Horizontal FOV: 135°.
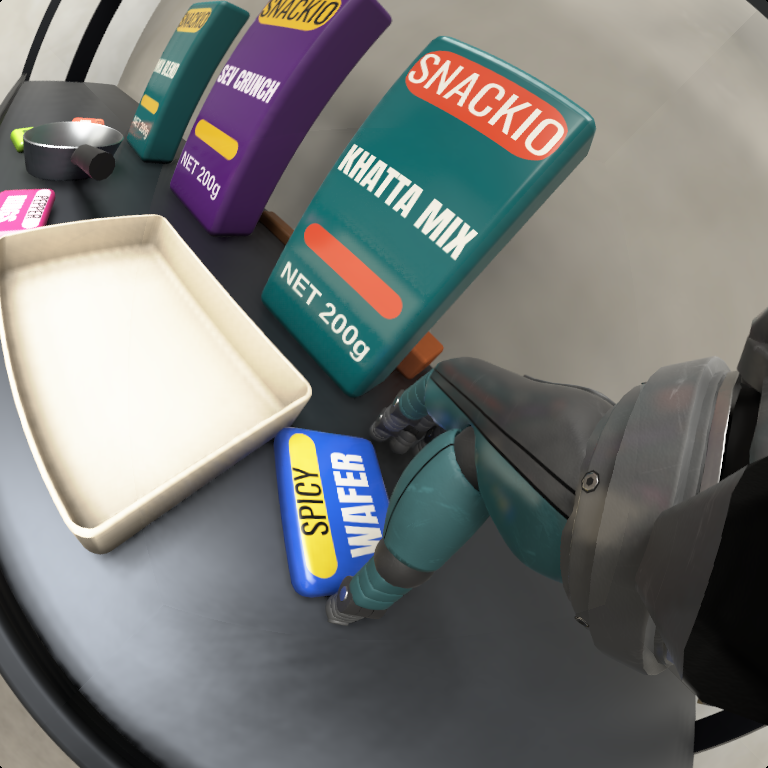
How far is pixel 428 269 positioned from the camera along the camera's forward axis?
0.584ft

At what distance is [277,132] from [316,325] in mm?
185

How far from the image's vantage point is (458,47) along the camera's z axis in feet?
0.38

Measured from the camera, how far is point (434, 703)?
4.46 inches

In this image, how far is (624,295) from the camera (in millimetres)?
291

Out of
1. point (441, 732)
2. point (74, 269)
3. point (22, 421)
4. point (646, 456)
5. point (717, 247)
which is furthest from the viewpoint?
point (717, 247)

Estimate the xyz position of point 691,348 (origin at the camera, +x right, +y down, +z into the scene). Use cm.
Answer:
(36.5, -4.2, 26.4)

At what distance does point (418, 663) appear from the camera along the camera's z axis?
0.13 m

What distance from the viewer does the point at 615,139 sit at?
0.754ft

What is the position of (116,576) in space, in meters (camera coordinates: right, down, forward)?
(-0.106, 0.077, 0.082)

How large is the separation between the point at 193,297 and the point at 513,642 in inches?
13.16

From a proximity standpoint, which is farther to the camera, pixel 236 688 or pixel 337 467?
pixel 337 467

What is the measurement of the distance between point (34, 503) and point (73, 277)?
0.15 m

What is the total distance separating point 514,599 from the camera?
197 millimetres

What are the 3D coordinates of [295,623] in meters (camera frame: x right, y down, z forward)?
(-0.040, 0.108, 0.116)

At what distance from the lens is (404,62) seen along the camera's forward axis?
11.60 inches

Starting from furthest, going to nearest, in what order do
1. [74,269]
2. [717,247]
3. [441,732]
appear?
[717,247]
[74,269]
[441,732]

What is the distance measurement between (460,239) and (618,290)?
260 millimetres

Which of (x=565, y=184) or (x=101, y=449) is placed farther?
(x=565, y=184)

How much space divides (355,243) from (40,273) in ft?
0.74

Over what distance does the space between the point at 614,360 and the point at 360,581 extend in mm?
367

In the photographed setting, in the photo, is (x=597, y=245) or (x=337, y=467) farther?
(x=597, y=245)

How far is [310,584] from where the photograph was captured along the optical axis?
11.9 cm
